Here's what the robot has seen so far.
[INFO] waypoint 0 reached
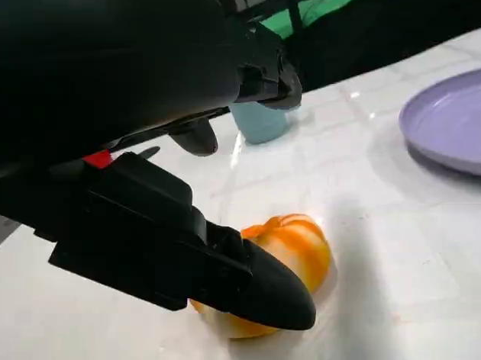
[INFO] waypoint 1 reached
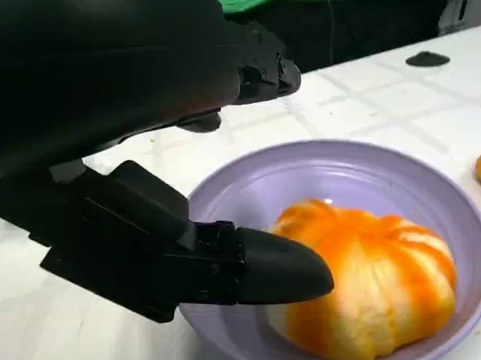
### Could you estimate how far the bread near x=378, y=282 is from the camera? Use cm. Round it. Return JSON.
{"result_cm": 13}

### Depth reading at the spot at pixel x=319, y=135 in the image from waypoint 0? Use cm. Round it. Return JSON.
{"result_cm": 40}

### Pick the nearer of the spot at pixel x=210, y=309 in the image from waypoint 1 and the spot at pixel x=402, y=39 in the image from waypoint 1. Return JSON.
{"result": "spot at pixel x=210, y=309 in the image from waypoint 1"}

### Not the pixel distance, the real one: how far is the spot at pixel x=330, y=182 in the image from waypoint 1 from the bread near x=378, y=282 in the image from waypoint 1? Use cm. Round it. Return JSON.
{"result_cm": 13}

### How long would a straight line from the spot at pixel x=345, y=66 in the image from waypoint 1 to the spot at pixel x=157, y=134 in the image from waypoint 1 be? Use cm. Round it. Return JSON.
{"result_cm": 32}

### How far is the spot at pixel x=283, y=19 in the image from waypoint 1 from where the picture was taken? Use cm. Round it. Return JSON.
{"result_cm": 58}

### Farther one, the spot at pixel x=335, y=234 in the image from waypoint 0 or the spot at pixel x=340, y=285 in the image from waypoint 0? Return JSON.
{"result": "spot at pixel x=335, y=234 in the image from waypoint 0"}

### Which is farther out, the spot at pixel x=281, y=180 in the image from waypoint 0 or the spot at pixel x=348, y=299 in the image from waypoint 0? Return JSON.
{"result": "spot at pixel x=281, y=180 in the image from waypoint 0"}

